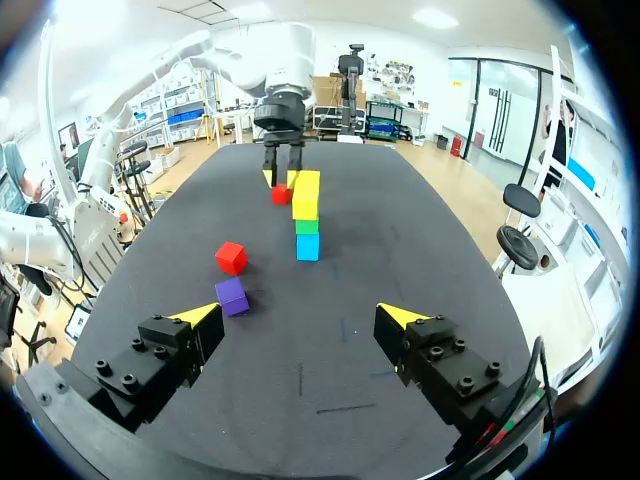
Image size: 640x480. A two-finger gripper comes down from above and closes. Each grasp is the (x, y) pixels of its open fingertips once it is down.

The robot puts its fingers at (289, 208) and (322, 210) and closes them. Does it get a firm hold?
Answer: Yes

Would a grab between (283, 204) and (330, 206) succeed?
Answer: Yes

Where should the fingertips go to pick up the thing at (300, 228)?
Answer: [[287, 205], [325, 206]]

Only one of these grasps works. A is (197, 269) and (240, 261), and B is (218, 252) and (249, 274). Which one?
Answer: B

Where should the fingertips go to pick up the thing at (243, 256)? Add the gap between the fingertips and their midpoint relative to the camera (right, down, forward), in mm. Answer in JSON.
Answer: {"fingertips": [[211, 268], [255, 258]], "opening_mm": 64, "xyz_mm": [-101, 43, 278]}

